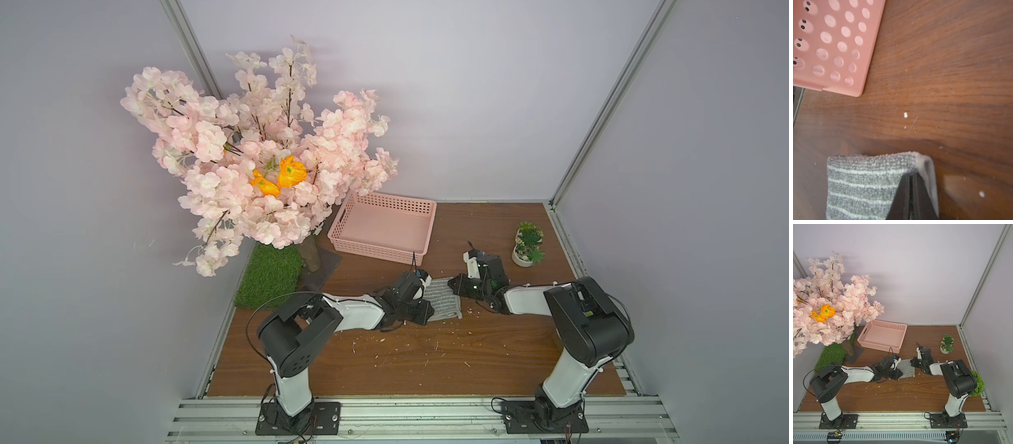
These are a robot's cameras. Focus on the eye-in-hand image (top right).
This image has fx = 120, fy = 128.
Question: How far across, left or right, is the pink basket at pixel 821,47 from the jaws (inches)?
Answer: 3.2 in left

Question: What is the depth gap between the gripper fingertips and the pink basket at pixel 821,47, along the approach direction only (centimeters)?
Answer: roughly 6.8 cm

